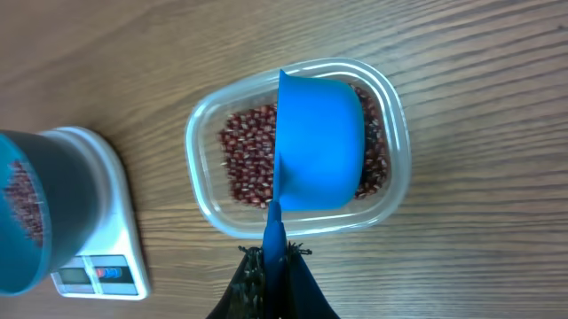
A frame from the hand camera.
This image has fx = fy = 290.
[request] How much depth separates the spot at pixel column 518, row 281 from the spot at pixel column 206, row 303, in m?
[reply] 0.106
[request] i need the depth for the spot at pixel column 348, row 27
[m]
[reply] 0.246
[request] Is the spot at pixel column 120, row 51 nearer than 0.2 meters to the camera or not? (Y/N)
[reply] N
